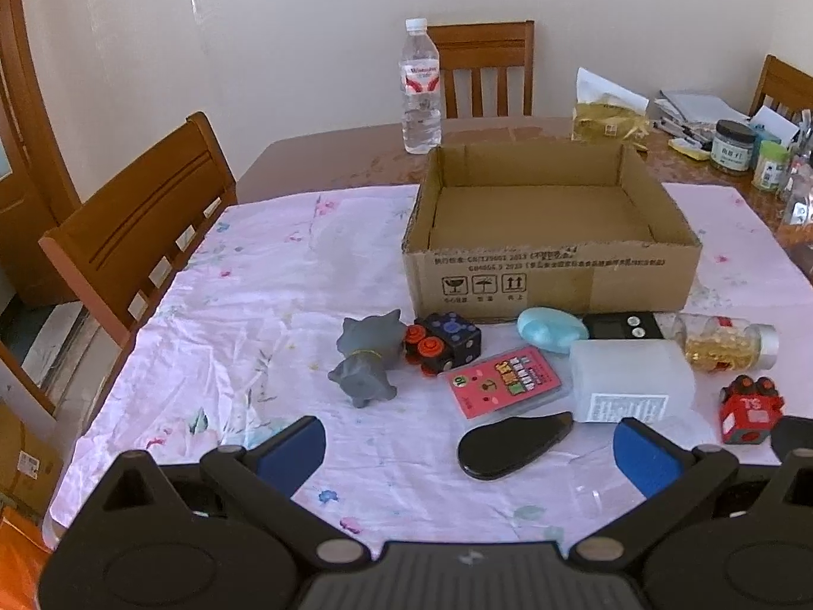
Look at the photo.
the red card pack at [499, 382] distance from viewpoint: 13.0 inches
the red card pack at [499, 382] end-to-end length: 3.0 inches
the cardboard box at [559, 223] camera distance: 19.1 inches
